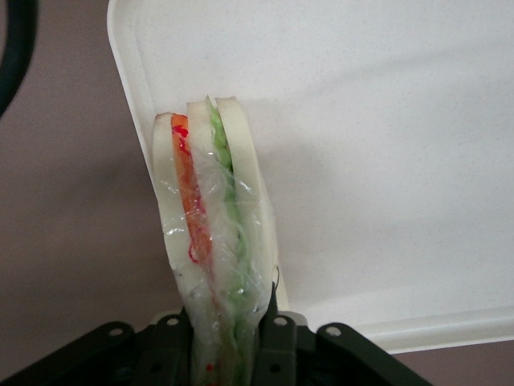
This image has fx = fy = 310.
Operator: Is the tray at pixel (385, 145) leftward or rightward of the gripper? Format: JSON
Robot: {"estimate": "right"}
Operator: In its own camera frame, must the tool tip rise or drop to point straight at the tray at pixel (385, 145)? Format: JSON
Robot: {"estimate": "up"}
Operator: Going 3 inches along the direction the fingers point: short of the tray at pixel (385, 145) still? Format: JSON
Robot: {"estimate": false}
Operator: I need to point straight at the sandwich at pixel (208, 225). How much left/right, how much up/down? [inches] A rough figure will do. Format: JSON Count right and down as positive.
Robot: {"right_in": 0, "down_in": -2}
